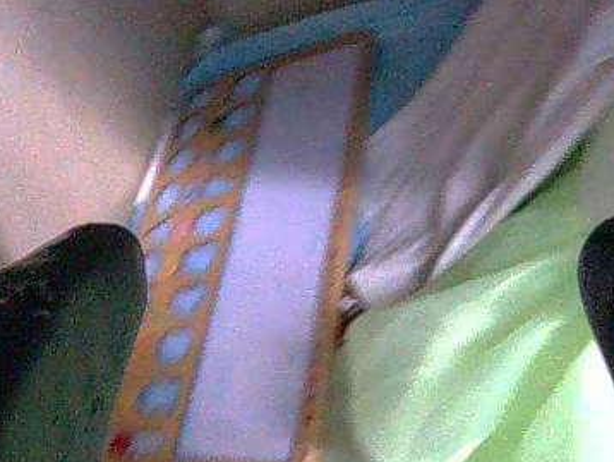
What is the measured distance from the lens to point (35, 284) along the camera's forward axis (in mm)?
75

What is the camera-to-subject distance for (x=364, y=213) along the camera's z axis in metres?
0.43

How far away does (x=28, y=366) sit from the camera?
0.07m

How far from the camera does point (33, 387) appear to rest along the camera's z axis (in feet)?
0.22

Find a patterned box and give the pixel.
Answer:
(256,270)

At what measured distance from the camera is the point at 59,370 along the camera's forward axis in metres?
0.07

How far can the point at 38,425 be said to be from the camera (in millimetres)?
67

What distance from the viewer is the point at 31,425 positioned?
0.215 ft
